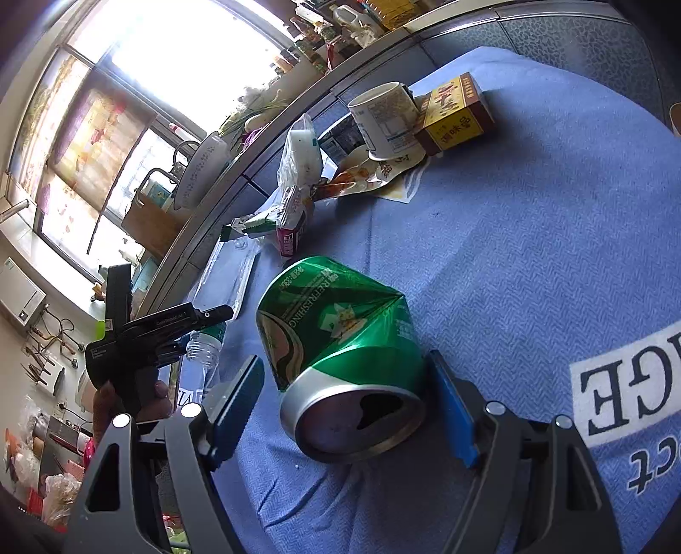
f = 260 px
Depth estimate for the yellow box located at 455,113, please. No need to be exact. Answer in a sentence. -> The picture puts the yellow box located at 455,113 at a depth of 5 inches.
Camera distance of the dented green can located at 340,341? No need to be exact. Answer in a sentence. -> The picture puts the dented green can located at 340,341 at a depth of 4 inches.
depth of the bottle located at 217,298
No need to be exact. Answer in a sentence. -> The scene depth at the bottle located at 217,298 is 17 inches.
Please report the distance between the lens and the spot at 434,371. No need to be exact. Answer in a sentence. -> Measured from the camera, the spot at 434,371 is 4 inches away.
How far is the spot at 144,263 from me, looking through this camera? No need to be exact. Answer in a sentence. -> The distance from the camera to the spot at 144,263 is 48 inches.
What's the as-the-crow-flies distance from the dented green can located at 340,341 to the yellow box located at 455,113? No need to be exact. Answer in a sentence. -> A straight line from the dented green can located at 340,341 to the yellow box located at 455,113 would be 6 inches long.
Camera-to-spot at 543,203 range? No need to be exact. Tell me briefly. -> The spot at 543,203 sits 4 inches from the camera.
Tell me if the spot at 221,88 is nearer to the camera than 25 inches. -> nope
